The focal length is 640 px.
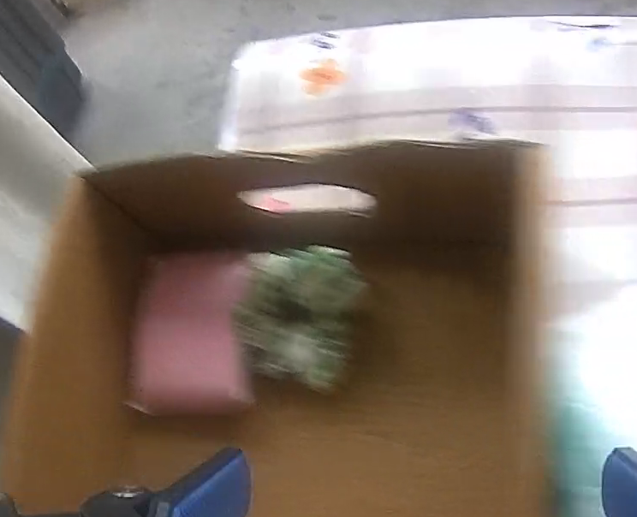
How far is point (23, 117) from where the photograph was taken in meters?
0.833

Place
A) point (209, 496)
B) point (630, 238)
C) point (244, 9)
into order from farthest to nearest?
point (244, 9) > point (630, 238) > point (209, 496)

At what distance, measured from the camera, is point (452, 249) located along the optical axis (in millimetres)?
411

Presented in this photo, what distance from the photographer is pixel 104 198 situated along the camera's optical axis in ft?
1.385

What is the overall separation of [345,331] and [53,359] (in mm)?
188

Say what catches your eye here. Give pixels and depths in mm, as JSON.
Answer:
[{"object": "green-white scrunchie", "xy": [301, 325], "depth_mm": 406}, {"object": "open cardboard box", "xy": [284, 462], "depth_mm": 394}, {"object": "checked floral cloth", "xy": [507, 103], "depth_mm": 446}]

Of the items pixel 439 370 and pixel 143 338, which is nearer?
pixel 439 370

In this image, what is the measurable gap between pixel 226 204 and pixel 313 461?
17.3cm

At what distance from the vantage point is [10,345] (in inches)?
35.16

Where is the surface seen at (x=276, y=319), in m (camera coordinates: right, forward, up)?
(-0.027, 0.410, -0.039)

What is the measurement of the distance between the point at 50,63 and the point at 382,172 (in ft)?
3.332

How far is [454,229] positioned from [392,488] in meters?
0.165

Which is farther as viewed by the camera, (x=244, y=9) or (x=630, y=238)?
(x=244, y=9)

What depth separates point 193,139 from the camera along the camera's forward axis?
111.9 cm

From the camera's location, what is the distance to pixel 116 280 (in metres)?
0.433

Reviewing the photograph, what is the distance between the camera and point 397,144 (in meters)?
0.327

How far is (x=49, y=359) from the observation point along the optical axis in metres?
0.370

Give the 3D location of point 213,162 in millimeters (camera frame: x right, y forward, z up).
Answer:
(-62, 369, 56)
